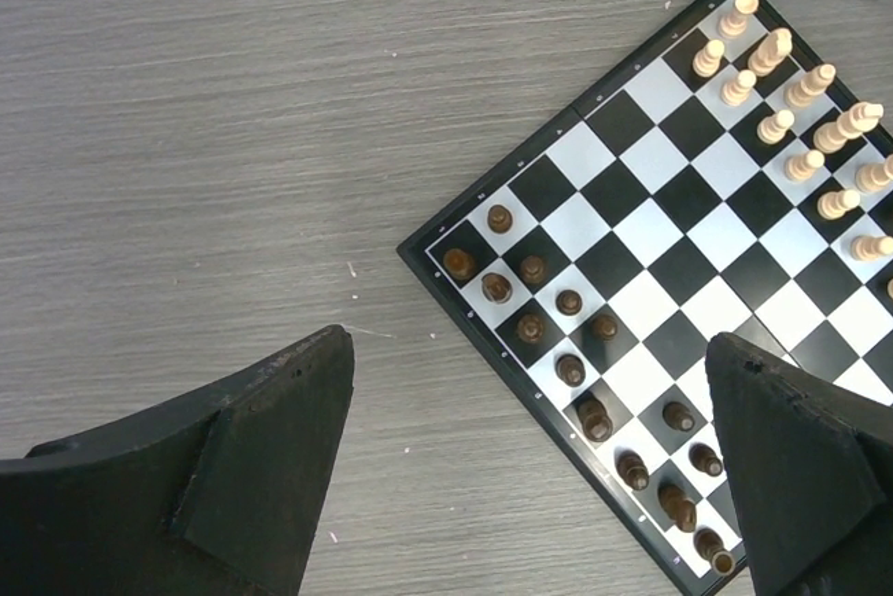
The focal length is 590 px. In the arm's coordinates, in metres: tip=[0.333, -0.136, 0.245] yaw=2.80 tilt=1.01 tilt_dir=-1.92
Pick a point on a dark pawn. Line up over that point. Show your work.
Dark pawn: pixel (633, 468)
Spot straight below the gripper: (527, 348)
Offset right in the picture ≈ 0.058 m
Offset up in the picture ≈ -0.065 m
Picture right, in the arm's axes = (cos(yaw), sin(yaw)) = (cos(2.80), sin(2.80)) = (-0.942, 0.335)
Picture up, in the arm's axes = (-sin(yaw), cos(yaw)) = (-0.335, -0.942)
Move = offset right × picture right + offset up × picture up = 0.058 × (-0.942, 0.335) + (-0.065) × (-0.335, -0.942) = (-0.033, 0.081) m
Target = tip + move = (0.333, -0.136) + (-0.033, 0.081) = (0.300, -0.055) m
Length of the move = √((-0.033)² + 0.081²) = 0.087 m
Lined up before moving (within 0.02 m)? 0.087 ≥ 0.02, so no
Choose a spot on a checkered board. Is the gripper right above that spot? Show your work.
Checkered board: pixel (668, 224)
Spot straight below the gripper: (527, 348)
Offset right in the picture ≈ 0.087 m
Offset up in the picture ≈ 0.075 m
Picture right, in the arm's axes = (cos(yaw), sin(yaw)) = (cos(2.80), sin(2.80)) = (-0.942, 0.335)
Picture up, in the arm's axes = (-sin(yaw), cos(yaw)) = (-0.335, -0.942)
Move = offset right × picture right + offset up × picture up = 0.087 × (-0.942, 0.335) + 0.075 × (-0.335, -0.942) = (-0.107, -0.042) m
Target = tip + move = (0.333, -0.136) + (-0.107, -0.042) = (0.226, -0.178) m
Length of the move = √((-0.107)² + (-0.042)²) = 0.115 m
Lined up (within 0.02 m)? 0.115 ≥ 0.02, so no
